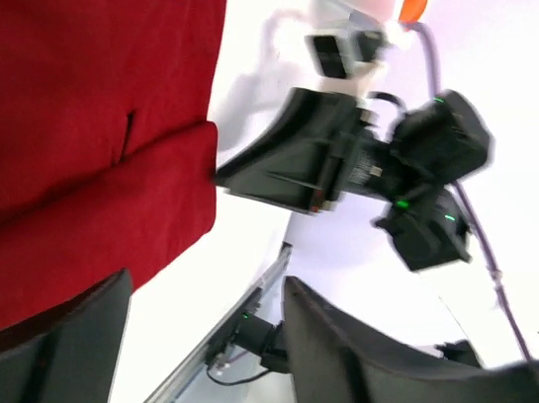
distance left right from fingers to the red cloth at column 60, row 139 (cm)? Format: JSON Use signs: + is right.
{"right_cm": -7.8}
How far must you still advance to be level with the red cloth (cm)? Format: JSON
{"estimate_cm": 8.2}
